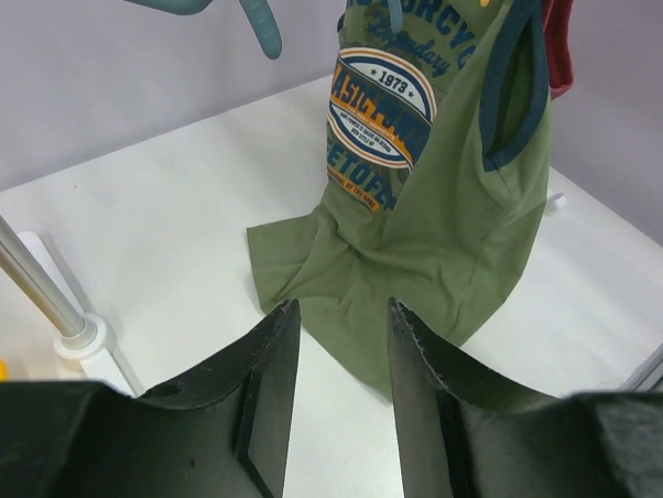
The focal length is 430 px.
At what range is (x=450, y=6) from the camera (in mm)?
396

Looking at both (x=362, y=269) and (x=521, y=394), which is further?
(x=362, y=269)

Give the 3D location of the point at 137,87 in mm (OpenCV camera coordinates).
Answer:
(-293, -243, 652)

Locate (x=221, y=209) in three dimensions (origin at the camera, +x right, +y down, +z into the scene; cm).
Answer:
(-15.9, -5.7, 62.7)

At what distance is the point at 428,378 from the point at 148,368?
0.472m

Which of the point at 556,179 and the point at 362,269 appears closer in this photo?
the point at 362,269

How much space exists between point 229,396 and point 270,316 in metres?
0.056

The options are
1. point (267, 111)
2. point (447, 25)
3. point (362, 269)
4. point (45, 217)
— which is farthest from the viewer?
point (267, 111)

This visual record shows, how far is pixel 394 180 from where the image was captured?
21.96 inches

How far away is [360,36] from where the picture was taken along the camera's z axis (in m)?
0.483

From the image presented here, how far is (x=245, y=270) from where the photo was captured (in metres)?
0.566

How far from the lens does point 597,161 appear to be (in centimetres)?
68.3

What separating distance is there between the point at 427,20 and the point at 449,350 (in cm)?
42.7

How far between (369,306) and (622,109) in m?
0.482

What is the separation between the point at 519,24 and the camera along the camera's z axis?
1.097 feet

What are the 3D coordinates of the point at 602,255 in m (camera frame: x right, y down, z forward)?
(0.393, 0.009, 0.610)

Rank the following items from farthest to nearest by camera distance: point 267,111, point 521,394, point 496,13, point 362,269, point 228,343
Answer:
point 267,111, point 362,269, point 228,343, point 496,13, point 521,394

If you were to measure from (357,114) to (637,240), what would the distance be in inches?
18.19

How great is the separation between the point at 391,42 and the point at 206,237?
341 mm

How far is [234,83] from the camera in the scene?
74.5 cm

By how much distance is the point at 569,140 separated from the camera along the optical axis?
708mm

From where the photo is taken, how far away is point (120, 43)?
23.53 inches

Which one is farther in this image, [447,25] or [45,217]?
[45,217]
